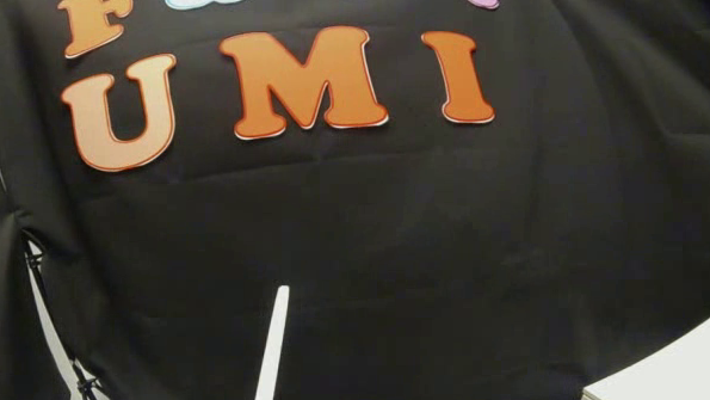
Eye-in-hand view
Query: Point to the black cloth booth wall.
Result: column 433, row 234
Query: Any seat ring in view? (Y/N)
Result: N
